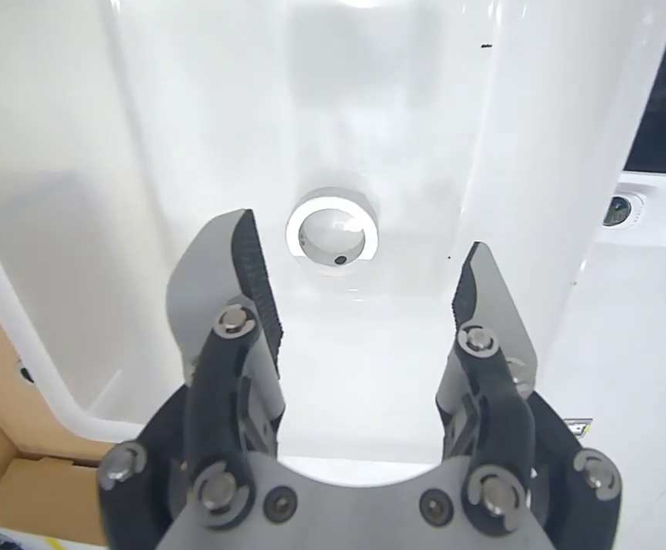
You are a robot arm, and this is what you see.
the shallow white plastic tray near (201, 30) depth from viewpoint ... 0.160 meters
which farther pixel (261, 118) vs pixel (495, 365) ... Pixel (261, 118)
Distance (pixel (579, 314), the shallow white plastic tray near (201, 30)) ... 1.190 meters
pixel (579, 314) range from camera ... 1.028 meters
